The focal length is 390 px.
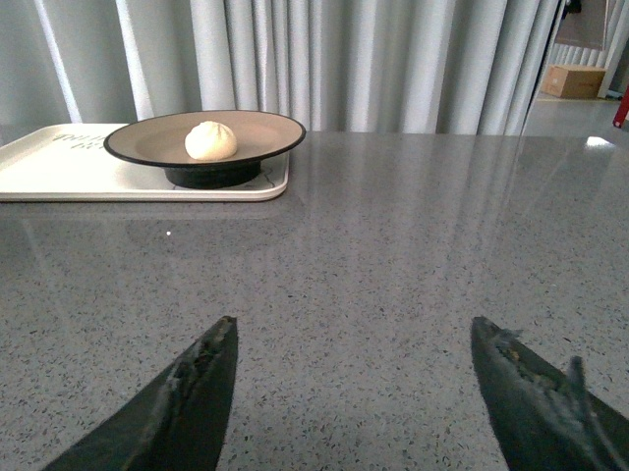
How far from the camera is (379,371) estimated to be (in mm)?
223

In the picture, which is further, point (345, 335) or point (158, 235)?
point (158, 235)

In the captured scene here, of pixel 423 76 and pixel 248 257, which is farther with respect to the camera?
pixel 423 76

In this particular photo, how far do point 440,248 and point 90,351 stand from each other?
276mm

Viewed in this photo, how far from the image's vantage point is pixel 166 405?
2.63 inches

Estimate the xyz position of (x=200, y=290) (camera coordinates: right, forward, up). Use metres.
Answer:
(-0.084, 0.287, -0.037)

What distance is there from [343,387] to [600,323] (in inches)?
7.28

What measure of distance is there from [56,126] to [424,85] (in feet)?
1.974

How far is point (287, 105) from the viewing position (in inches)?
26.03

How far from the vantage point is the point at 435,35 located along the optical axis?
23.46 inches

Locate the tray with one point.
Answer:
[60,177]

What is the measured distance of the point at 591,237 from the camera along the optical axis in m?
0.366

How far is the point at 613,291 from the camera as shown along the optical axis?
0.957 feet

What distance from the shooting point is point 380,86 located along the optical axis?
64.9 centimetres

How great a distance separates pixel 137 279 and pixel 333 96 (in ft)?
1.587

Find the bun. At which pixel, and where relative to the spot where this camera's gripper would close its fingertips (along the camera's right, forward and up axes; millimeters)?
(209, 140), offset (-124, 333, 133)

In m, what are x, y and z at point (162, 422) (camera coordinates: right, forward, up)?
(-0.025, 0.063, -0.030)

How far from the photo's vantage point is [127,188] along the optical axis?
0.438 m

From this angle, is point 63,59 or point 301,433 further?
point 63,59

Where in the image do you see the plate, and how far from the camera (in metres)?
(266, 131), 0.511 metres

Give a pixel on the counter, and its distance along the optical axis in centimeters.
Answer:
(393, 265), 31.9 centimeters
